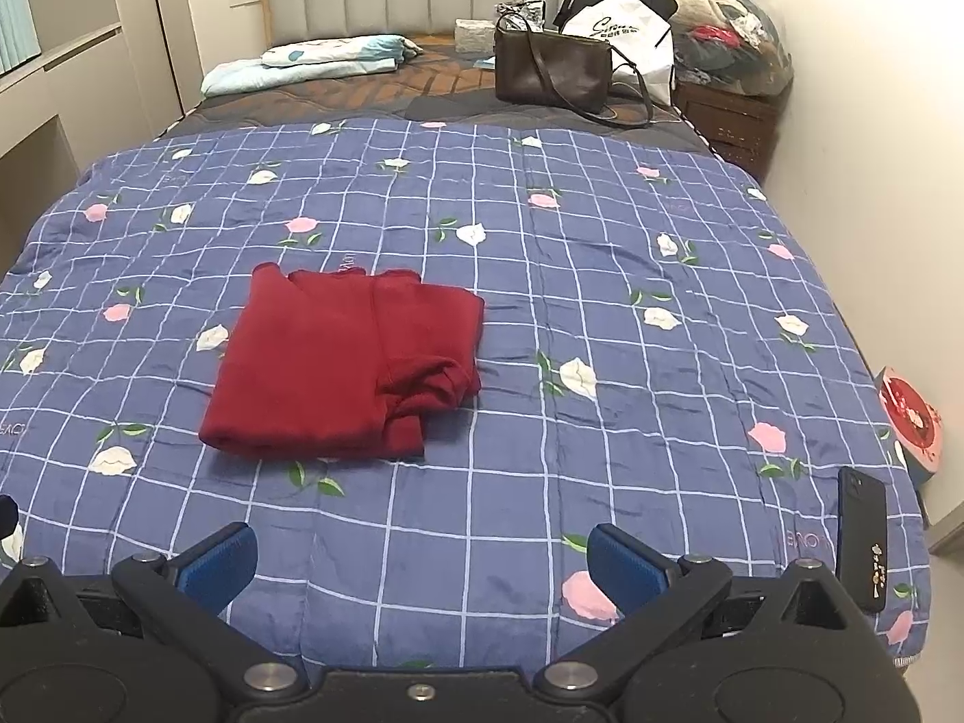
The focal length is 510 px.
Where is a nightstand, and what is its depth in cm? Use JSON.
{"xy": [737, 126], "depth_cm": 154.5}
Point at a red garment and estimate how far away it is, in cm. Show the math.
Pixel: (334, 364)
Edges: (223, 358), (476, 371)
Size in pixels = sqrt((476 - 223)^2 + (371 - 358)^2) = 253 px
Real size ≈ 25.0 cm
Depth = focal length * real size / size in pixels = 510 * 25.0 / 253 = 50.4 cm
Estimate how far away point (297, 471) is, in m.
0.48
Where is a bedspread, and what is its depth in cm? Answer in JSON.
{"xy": [676, 382], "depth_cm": 53.2}
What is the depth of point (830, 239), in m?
1.36
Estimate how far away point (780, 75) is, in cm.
132.9
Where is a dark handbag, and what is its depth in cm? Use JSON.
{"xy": [539, 67], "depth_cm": 105.9}
